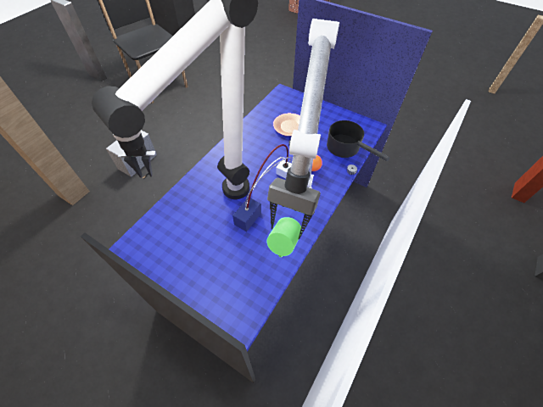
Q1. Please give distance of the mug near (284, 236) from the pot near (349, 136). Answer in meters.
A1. 0.99 m

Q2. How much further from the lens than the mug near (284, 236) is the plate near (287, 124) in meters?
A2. 0.85 m

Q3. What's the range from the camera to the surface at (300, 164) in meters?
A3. 0.73 m

